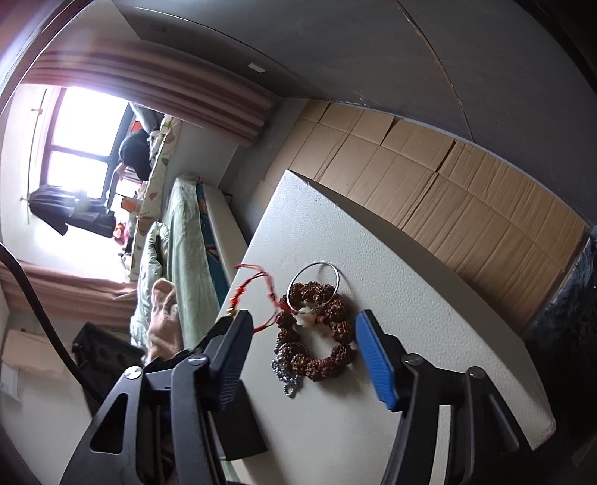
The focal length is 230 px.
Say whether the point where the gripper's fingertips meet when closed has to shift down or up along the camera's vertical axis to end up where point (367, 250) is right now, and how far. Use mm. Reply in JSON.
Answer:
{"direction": "up", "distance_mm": 42}

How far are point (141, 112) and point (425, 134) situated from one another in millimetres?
1851

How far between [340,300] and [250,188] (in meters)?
1.37

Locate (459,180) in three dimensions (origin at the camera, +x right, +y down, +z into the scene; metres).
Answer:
(0.411, -0.200, 0.474)

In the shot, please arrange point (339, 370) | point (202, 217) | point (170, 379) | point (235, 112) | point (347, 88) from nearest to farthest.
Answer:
point (170, 379), point (339, 370), point (347, 88), point (202, 217), point (235, 112)

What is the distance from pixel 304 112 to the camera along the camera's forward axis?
1.10 m

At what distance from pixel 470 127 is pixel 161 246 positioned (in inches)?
48.40

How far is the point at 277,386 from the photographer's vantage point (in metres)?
0.23

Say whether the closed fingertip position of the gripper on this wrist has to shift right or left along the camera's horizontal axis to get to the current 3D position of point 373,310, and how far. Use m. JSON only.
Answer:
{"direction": "right", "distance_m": 0.050}

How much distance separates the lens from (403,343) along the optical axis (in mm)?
132

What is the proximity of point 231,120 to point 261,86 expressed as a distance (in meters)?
0.36

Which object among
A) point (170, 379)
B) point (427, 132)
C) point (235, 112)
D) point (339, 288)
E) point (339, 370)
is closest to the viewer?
point (170, 379)

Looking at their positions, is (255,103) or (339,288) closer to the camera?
(339,288)

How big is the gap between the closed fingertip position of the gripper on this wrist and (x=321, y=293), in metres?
0.05

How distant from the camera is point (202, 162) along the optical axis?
1.47 m

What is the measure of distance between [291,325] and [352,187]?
0.66 metres

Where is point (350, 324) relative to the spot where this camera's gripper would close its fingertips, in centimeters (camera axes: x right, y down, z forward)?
(3.5, 1.2, 3.1)

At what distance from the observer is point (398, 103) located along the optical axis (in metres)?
0.56

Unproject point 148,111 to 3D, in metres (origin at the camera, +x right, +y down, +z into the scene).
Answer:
(-1.145, -1.087, 1.171)

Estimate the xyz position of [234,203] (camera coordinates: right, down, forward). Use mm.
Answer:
(-476, -379, 1548)

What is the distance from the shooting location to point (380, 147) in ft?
2.26

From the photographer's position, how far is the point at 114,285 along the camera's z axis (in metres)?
1.60

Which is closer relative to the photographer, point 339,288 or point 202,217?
point 339,288

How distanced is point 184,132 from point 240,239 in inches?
37.19

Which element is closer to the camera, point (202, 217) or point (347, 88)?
point (347, 88)

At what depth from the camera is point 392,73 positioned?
406 millimetres

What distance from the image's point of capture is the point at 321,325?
0.19 m
